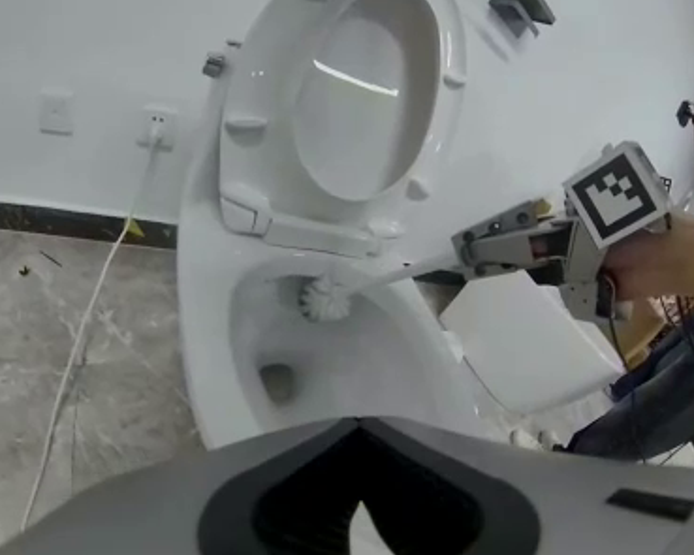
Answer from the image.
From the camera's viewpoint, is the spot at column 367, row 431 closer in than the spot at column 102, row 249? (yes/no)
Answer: yes
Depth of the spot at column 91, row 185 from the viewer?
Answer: Maybe 53.9 cm.
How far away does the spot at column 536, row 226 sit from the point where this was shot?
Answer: About 24.6 cm from the camera.
